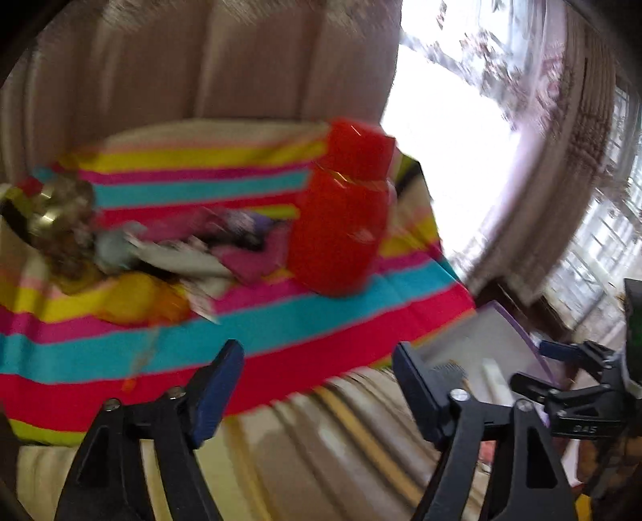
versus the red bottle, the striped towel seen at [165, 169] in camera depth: farther
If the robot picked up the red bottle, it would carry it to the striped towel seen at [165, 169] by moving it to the left in the frame.
